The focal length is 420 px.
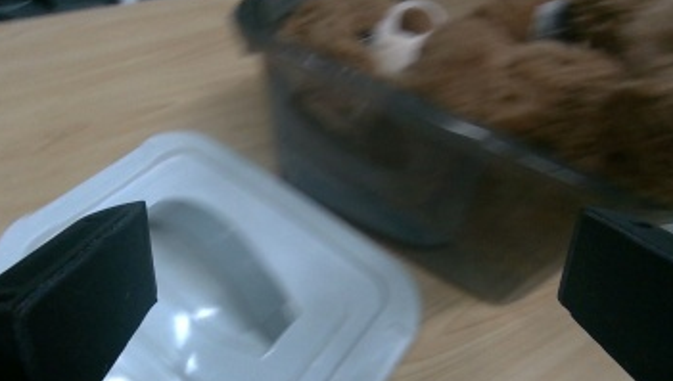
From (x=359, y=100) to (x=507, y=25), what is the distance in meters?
0.09

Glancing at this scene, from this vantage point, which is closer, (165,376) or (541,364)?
(165,376)

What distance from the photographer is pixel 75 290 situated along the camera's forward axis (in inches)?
2.36

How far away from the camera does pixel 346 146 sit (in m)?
0.24

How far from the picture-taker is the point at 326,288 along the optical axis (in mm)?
262

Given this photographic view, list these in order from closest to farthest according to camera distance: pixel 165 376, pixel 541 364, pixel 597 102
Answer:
pixel 597 102 < pixel 165 376 < pixel 541 364

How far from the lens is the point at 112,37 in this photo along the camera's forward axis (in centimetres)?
42.7

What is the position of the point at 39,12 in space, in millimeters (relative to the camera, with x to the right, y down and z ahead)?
(-1139, -683, 1557)

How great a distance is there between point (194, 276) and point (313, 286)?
7.6 centimetres

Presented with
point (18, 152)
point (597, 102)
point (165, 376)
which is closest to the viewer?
point (597, 102)

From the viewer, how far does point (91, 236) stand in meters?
0.07

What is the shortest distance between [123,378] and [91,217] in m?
0.19

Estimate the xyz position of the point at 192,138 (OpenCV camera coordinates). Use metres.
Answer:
(-0.114, -0.041, 0.325)

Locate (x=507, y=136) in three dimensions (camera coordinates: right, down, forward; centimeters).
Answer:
(7.1, -2.2, 17.7)

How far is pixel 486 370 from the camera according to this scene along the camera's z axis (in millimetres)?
242

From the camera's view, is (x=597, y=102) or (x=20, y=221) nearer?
(x=597, y=102)

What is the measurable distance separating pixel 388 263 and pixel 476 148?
11.9 centimetres

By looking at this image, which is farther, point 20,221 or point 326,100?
point 20,221

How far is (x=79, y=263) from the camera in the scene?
6.1cm

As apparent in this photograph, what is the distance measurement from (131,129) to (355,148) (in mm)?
210

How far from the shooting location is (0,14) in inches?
59.77

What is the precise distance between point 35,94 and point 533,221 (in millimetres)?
405

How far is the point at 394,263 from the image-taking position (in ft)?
0.90
